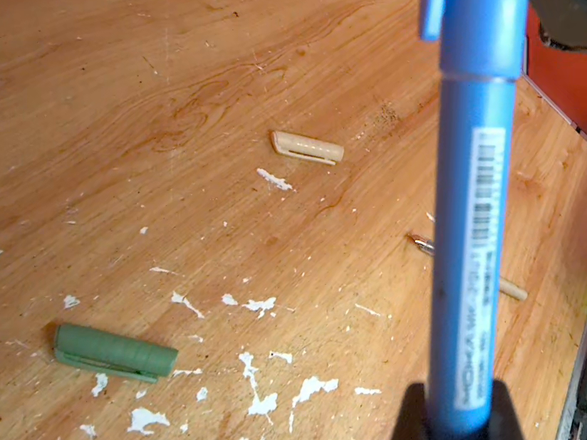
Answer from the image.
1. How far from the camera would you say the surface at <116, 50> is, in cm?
Somewhere near 40.1 centimeters.
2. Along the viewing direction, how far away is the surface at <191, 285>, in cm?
34.5 centimeters or so.
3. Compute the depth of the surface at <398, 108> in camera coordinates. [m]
0.469 meters or so.
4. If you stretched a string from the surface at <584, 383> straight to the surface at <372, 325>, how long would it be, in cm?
My estimate is 20.8 centimeters.
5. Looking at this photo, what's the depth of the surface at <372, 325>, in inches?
That's 14.4 inches.
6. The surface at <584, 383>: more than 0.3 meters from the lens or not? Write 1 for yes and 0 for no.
1
